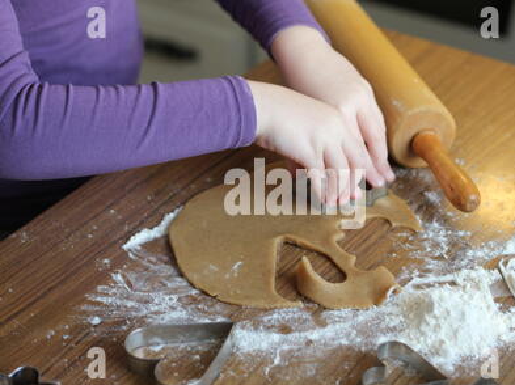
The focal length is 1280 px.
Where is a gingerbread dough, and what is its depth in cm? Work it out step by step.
Location: (256, 245)
Opposite edges: (172, 245), (392, 276)
Apparent size = √((392 - 172)² + (276 - 245)²) = 222 px
Actual size ≈ 19.3 cm
Depth = focal length · actual size / apparent size = 1280 · 19.3 / 222 = 111.3 cm
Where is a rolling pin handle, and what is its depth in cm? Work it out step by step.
Location: (447, 172)
Opposite edges: (418, 134), (475, 210)
Apparent size = √((475 - 418)² + (210 - 134)²) = 95 px
Actual size ≈ 8.4 cm
Depth = focal length · actual size / apparent size = 1280 · 8.4 / 95 = 113.2 cm
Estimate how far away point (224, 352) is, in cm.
100.3
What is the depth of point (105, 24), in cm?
127.7
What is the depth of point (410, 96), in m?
1.197
